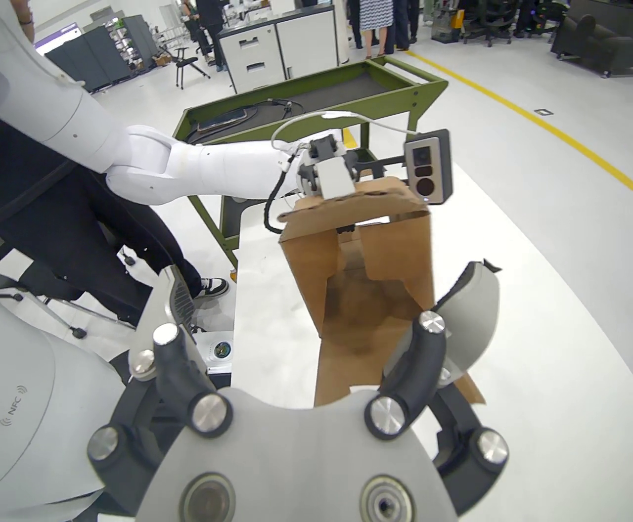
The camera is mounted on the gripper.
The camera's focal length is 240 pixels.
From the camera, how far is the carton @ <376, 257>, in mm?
That's 135mm.
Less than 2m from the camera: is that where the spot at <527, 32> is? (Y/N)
N
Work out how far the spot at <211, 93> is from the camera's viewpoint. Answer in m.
That's 2.611m.
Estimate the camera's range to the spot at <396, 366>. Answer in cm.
About 7.1cm from the camera.
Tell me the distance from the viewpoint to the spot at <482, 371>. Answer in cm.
32.9cm, roughly.
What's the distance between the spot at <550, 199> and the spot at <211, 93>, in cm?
The distance is about 318.3cm.
